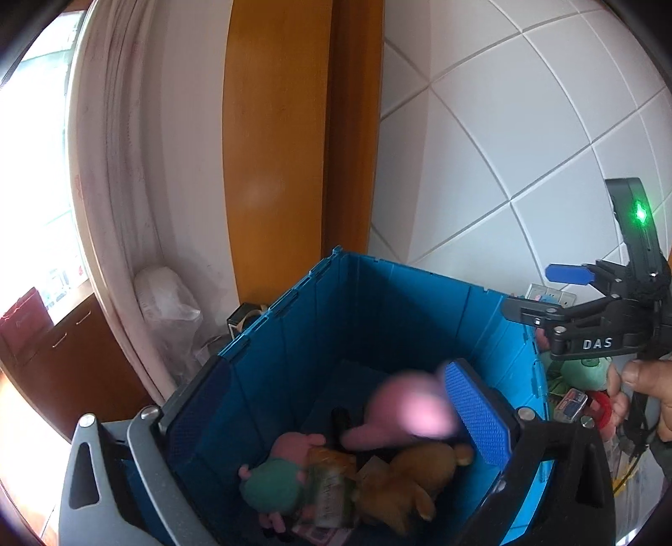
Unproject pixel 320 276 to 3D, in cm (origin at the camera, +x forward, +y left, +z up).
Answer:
(45.3, 2.5, 1.2)

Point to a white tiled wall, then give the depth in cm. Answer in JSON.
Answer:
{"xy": [504, 147], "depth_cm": 55.5}

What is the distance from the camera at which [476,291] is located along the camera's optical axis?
0.454 m

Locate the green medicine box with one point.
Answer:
(328, 487)

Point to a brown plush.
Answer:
[412,479]

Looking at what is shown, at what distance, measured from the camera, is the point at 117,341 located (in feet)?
2.875

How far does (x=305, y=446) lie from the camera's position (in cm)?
37.4

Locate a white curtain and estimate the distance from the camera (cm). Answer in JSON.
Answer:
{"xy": [126, 189], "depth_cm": 78.1}

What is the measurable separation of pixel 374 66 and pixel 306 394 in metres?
0.769

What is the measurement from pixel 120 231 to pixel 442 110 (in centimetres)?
124.7

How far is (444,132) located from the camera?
0.590 m

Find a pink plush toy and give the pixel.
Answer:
(403,412)

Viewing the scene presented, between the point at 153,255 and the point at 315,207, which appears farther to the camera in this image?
the point at 153,255

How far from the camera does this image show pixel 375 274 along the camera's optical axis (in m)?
0.534

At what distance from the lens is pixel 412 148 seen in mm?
642

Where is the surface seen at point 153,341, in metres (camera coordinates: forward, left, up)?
(0.940, 0.822, -0.261)

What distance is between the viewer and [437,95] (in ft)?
1.769

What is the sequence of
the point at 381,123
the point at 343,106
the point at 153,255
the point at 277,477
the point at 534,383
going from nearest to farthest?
the point at 534,383, the point at 277,477, the point at 343,106, the point at 381,123, the point at 153,255

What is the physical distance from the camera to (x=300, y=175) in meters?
0.609

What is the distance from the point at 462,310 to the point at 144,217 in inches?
50.30

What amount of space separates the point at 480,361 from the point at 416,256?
1.364ft

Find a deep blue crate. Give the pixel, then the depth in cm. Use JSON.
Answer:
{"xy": [378, 303], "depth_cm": 55.7}

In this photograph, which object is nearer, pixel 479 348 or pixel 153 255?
pixel 479 348
